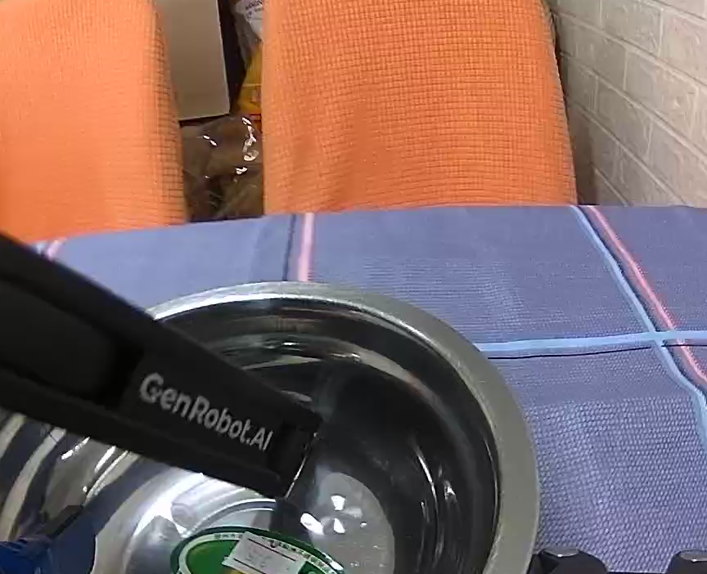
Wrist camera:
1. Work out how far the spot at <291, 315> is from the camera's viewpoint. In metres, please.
0.164
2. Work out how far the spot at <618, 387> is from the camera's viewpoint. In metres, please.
0.214
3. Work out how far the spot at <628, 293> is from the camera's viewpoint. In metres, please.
0.264
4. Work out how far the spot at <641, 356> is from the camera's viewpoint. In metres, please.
0.228
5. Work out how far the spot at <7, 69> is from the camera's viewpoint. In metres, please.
0.666
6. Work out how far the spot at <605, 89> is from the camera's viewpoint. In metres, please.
0.853
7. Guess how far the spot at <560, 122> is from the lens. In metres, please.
0.720
